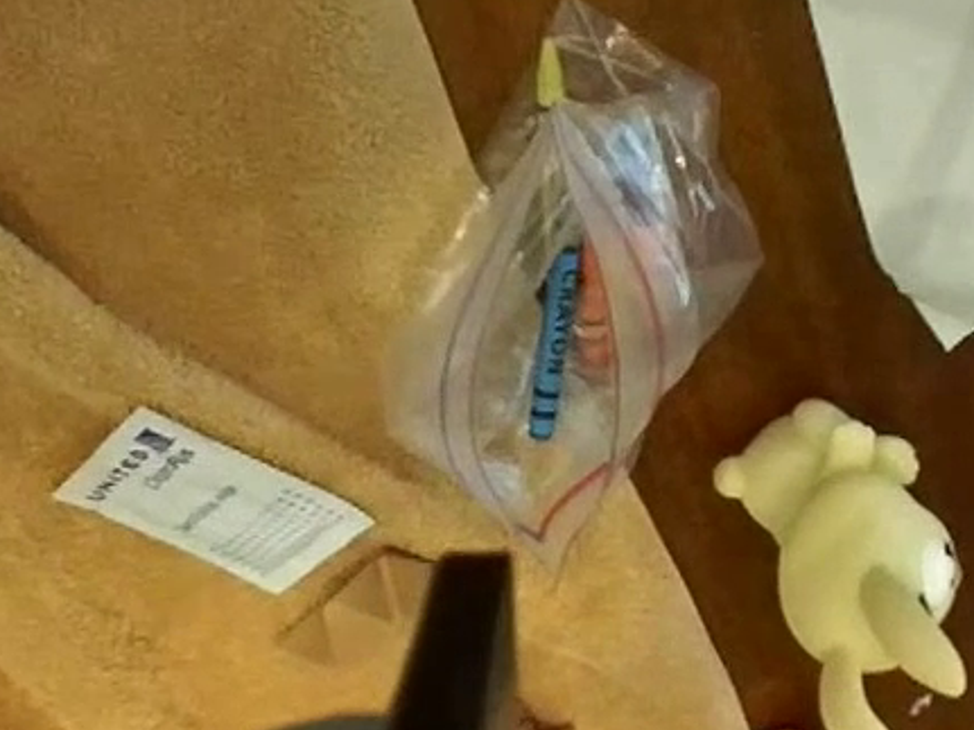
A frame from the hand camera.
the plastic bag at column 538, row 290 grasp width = 7 centimetres
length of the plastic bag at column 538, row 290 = 14 centimetres
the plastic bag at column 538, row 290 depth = 46 centimetres
